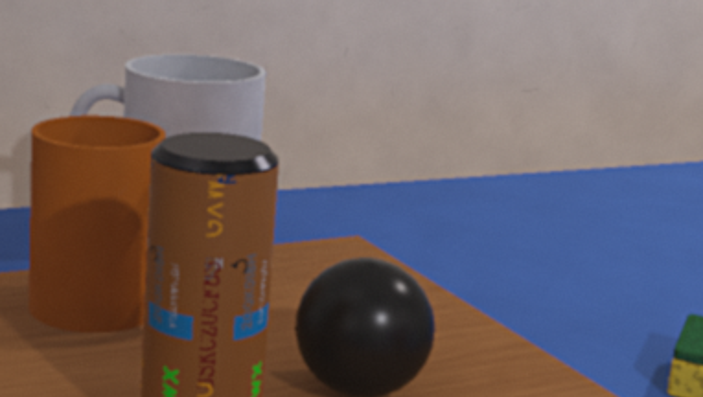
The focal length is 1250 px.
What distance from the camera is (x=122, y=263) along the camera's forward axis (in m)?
0.64

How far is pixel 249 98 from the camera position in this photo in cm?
76.0

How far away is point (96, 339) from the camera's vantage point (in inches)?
25.18

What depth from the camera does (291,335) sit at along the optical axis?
0.67 m

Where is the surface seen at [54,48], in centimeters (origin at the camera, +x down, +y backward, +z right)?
(-12.1, -98.8, -24.0)

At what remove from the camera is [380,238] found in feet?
2.75

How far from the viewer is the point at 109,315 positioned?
2.119 feet

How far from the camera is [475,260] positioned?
0.81 meters

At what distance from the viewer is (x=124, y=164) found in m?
0.62

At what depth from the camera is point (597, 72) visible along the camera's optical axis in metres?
1.26

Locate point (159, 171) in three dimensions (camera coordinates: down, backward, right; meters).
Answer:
(-0.011, -0.497, -0.077)
